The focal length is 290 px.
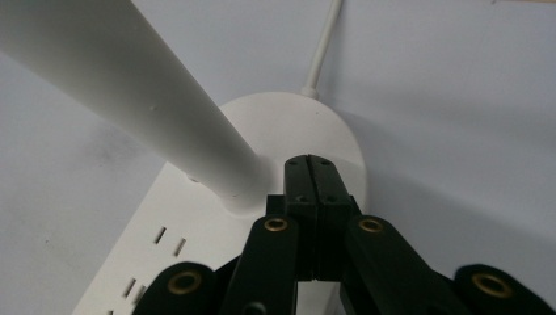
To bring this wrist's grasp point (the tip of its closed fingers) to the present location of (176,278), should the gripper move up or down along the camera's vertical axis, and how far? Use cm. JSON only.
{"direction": "down", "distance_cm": 1.7}

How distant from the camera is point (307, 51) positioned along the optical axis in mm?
186

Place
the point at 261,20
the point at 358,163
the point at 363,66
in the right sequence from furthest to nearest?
the point at 261,20
the point at 363,66
the point at 358,163

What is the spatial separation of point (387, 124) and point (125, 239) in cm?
14.1

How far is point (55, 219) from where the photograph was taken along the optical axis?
0.192 metres

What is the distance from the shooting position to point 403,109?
14.9 cm

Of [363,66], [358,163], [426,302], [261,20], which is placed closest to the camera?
[426,302]

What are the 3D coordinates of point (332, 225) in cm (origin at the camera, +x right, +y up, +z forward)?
(1.4, -1.7, 7.2)

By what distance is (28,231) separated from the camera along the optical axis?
0.195 metres

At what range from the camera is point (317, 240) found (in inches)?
2.91

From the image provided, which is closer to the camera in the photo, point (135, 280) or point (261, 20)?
point (135, 280)

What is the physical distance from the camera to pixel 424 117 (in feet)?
0.472

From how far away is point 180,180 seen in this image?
0.136 metres

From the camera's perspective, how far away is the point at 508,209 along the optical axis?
0.117m

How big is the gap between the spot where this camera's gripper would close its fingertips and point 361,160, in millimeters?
26

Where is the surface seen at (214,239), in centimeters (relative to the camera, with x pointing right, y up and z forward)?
(-2.6, -3.4, 11.8)

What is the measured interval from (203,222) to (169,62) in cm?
7.8

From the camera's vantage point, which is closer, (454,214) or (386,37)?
(454,214)

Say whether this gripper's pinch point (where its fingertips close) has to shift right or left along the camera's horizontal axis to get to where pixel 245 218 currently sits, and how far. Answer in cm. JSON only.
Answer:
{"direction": "left", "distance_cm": 2.2}

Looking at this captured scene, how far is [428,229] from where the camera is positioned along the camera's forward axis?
0.123 metres

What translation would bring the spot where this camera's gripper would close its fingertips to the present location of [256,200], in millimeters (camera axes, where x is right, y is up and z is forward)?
(-17, -10, 1)

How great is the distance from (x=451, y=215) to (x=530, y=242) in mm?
27

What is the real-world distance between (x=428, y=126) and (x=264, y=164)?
3.32 inches

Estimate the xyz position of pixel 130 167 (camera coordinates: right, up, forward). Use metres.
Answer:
(-0.098, -0.007, 0.190)

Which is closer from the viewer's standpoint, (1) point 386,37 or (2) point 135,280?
(2) point 135,280

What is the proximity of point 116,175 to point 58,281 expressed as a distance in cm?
7.0

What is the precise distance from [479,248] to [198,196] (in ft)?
0.392
